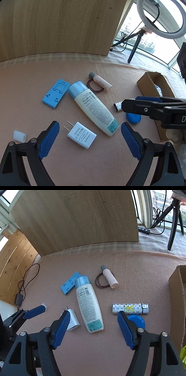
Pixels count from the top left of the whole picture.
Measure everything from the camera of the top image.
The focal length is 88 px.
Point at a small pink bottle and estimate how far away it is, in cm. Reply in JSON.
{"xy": [101, 83], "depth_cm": 23.1}
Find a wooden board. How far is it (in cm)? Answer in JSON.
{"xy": [50, 28], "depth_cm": 19.6}
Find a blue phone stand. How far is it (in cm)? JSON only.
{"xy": [56, 93], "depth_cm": 19.4}
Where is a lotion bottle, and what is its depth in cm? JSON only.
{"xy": [94, 109], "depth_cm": 17.9}
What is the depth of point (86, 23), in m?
0.21
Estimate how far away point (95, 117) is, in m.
0.17
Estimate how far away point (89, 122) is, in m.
0.19
